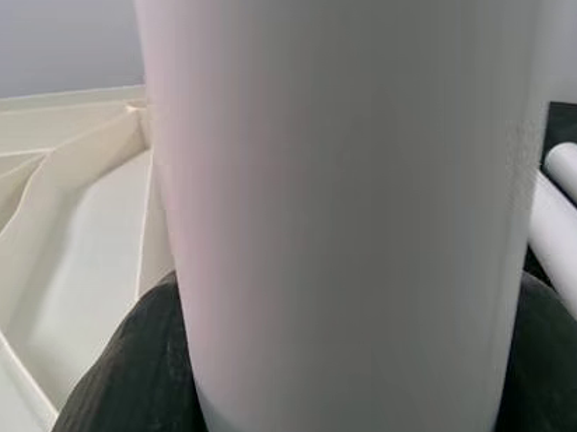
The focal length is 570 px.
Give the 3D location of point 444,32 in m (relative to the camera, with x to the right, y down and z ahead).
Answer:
(0.015, -0.017, 0.053)

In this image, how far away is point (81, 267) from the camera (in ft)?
0.910

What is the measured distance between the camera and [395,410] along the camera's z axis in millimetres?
55

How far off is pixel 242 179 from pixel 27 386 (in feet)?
0.617

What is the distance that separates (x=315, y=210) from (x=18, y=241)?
280 millimetres

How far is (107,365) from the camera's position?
6.1cm

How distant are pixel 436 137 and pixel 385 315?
1.8 centimetres

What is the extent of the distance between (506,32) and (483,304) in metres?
0.026

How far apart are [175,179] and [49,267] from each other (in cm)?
24.8

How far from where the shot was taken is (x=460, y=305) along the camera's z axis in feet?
0.178

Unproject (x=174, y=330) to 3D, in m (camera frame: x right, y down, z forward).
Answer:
(-0.013, 0.013, 0.064)

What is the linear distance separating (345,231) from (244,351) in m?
0.016

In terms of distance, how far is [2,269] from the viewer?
261 millimetres

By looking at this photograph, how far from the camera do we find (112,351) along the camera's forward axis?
0.063 metres

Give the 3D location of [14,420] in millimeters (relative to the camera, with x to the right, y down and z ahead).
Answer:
(-93, 70, 189)

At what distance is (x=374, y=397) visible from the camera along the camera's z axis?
0.054 meters

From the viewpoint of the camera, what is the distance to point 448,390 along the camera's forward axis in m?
0.056

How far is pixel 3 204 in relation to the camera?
0.335m
